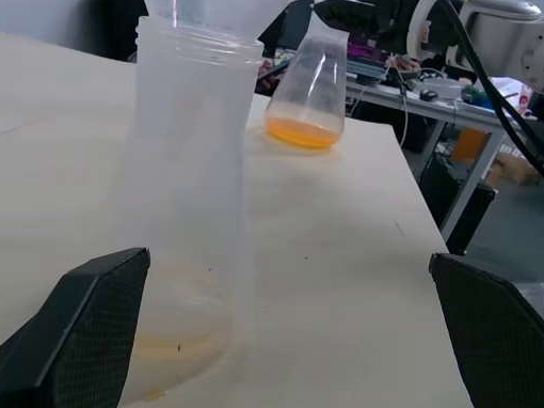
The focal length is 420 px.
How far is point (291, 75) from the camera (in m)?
0.495
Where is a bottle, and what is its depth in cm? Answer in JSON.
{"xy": [305, 111], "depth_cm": 50.9}
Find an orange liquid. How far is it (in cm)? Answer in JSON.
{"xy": [298, 132], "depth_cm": 53.3}
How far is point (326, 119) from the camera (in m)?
0.518
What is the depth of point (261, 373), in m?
0.215
